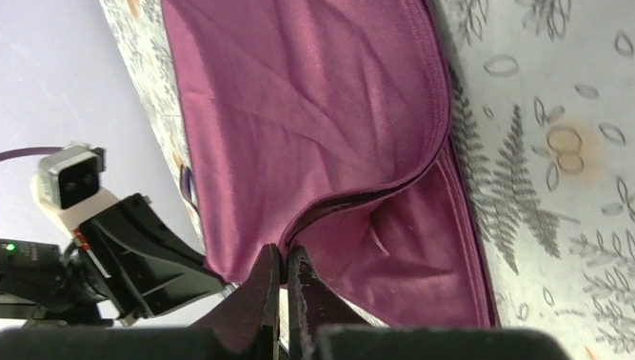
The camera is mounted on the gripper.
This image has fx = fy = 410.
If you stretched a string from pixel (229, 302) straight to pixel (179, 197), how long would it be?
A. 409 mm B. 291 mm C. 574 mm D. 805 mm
D. 805 mm
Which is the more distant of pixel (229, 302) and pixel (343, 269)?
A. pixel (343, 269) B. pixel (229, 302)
A. pixel (343, 269)
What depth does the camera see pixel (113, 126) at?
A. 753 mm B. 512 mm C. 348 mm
A. 753 mm
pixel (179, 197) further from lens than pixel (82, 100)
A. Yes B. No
A. Yes
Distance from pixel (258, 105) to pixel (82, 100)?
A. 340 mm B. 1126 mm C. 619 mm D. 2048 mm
C. 619 mm
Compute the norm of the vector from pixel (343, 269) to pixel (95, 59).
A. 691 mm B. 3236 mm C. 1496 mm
A. 691 mm
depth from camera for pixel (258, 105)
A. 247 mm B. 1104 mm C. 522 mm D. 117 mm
A. 247 mm
